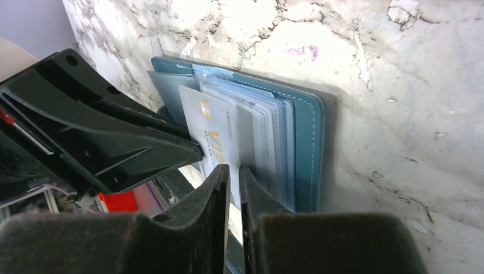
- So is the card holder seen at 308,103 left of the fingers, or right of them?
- Right.
